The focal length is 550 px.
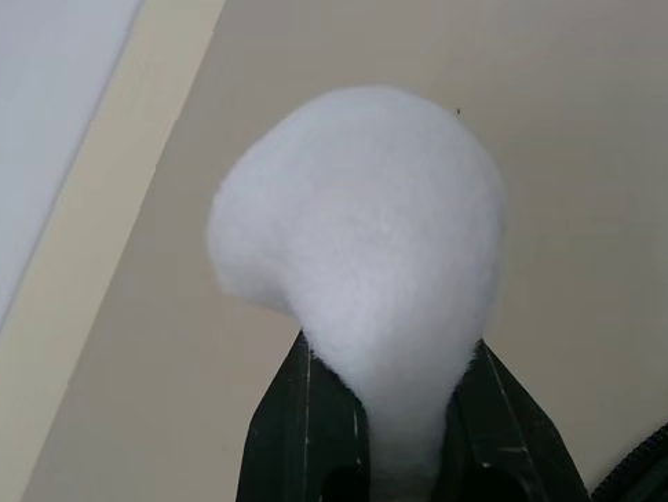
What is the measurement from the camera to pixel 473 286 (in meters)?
0.07

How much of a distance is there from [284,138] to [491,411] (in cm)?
4.5

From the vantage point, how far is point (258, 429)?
60 mm

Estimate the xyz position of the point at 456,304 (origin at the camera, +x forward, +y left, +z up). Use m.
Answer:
(0.064, -0.014, -0.006)

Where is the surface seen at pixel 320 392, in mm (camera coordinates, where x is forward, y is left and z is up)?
(61, 2, -16)

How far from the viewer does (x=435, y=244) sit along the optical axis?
0.210ft

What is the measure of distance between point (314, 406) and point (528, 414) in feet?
0.08

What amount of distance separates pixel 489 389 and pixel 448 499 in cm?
1.4

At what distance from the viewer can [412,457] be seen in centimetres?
6.4

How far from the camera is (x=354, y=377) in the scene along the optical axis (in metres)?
0.06

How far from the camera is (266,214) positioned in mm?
73

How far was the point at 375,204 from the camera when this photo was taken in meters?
0.07

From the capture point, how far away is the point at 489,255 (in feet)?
0.22

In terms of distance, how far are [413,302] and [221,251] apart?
0.106 ft

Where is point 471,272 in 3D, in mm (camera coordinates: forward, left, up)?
(66, -17, -3)

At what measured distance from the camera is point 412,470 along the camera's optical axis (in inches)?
2.54

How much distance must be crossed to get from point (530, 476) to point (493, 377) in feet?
0.04
